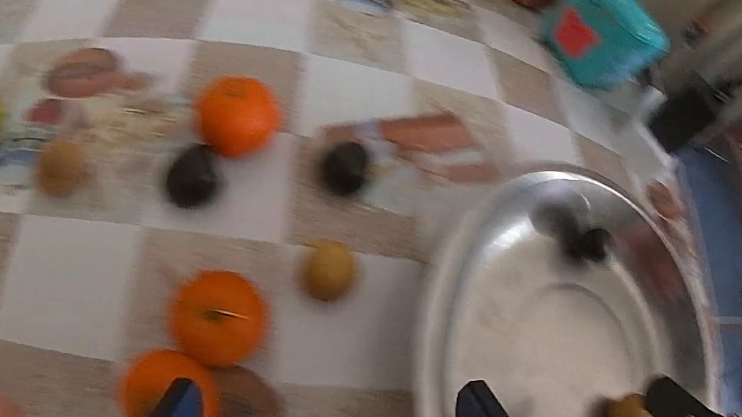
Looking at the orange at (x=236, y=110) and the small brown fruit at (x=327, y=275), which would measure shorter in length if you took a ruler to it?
The small brown fruit.
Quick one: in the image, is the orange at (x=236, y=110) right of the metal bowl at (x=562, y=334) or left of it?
Left.
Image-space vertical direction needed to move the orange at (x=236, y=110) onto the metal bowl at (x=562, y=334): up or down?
Down.
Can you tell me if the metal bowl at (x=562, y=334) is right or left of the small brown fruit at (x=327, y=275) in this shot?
Right.
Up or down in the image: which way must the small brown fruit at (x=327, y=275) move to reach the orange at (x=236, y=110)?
Up.
